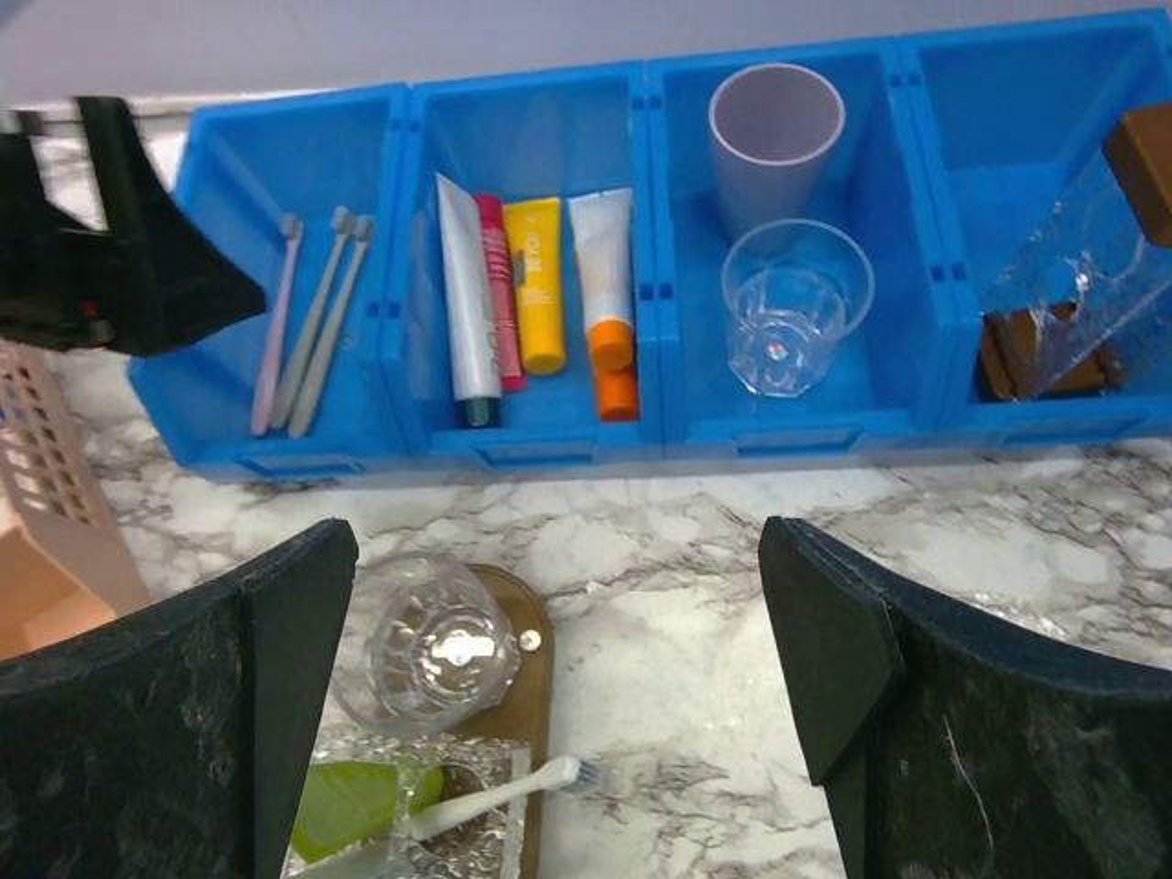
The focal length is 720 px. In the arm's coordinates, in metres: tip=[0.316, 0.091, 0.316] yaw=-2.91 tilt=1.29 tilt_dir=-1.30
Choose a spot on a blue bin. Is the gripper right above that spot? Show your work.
Blue bin: at (881, 394)
Spot straight below the gripper: (639, 676)
Gap right in the picture ≈ 0.160 m
Gap up in the picture ≈ 0.165 m
Picture right, in the arm's axes = (cos(yaw), sin(yaw)) = (cos(-2.91), sin(-2.91)) = (-0.973, -0.230)
Picture up, in the arm's axes = (-sin(yaw), cos(yaw)) = (0.230, -0.973)
Move = gap right × picture right + gap up × picture up = 0.160 × (-0.973, -0.230) + 0.165 × (0.230, -0.973) = (-0.118, -0.197) m
Goal = tip + move = (0.316, 0.091) + (-0.118, -0.197) = (0.198, -0.106) m
Distance to move = √((-0.118)² + (-0.197)²) = 0.230 m
Lined up (within 0.02 m)? 0.230 ≥ 0.02, so no
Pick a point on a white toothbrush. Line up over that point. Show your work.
White toothbrush: at (572, 768)
Spot straight below the gripper: (639, 676)
Gap right in the picture ≈ -0.015 m
Gap up in the picture ≈ -0.047 m
Picture right, in the arm's axes = (cos(yaw), sin(yaw)) = (cos(-2.91), sin(-2.91)) = (-0.973, -0.230)
Picture up, in the arm's axes = (-sin(yaw), cos(yaw)) = (0.230, -0.973)
Move = gap right × picture right + gap up × picture up = -0.015 × (-0.973, -0.230) + (-0.047) × (0.230, -0.973) = (0.004, 0.049) m
Goal = tip + move = (0.316, 0.091) + (0.004, 0.049) = (0.320, 0.140) m
Distance to move = √(0.004² + 0.049²) = 0.049 m
Lined up already (within 0.02 m)? 0.049 ≥ 0.02, so no
